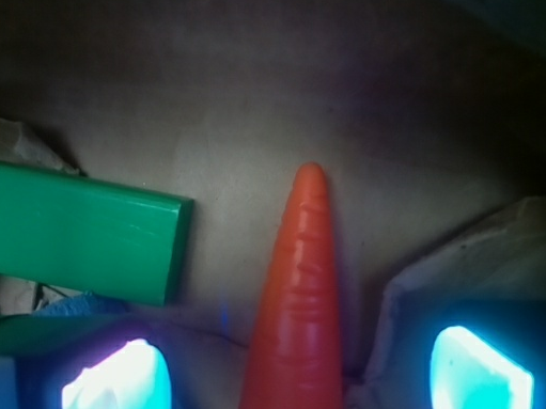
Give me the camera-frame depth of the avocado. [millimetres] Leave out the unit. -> Not in this picture
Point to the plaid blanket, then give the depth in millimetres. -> Not found
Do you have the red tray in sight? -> Nope
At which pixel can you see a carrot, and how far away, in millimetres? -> <293, 346>, 84 millimetres
